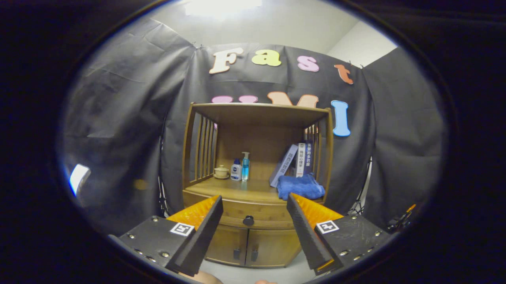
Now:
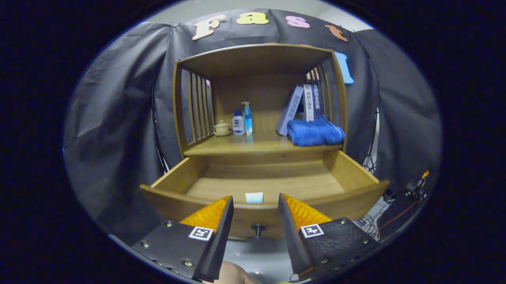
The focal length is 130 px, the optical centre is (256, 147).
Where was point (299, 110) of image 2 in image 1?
[292, 166]
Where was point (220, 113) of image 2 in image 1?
[221, 156]
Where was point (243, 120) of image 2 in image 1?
[241, 168]
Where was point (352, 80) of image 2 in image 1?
[348, 132]
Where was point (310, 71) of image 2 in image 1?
[308, 127]
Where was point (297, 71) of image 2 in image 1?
[297, 126]
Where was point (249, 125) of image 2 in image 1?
[245, 173]
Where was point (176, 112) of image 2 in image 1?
[184, 151]
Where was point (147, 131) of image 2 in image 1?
[152, 156]
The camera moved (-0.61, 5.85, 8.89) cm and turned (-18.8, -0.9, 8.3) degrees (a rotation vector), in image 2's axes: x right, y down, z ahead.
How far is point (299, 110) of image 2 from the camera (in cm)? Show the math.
Same point in image 1: (292, 166)
Lens distortion: too large to triangulate
Depth by eye ≈ 56.5 cm
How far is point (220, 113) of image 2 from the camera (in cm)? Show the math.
Same point in image 1: (221, 156)
Lens distortion: too large to triangulate
Depth by eye ≈ 70.1 cm
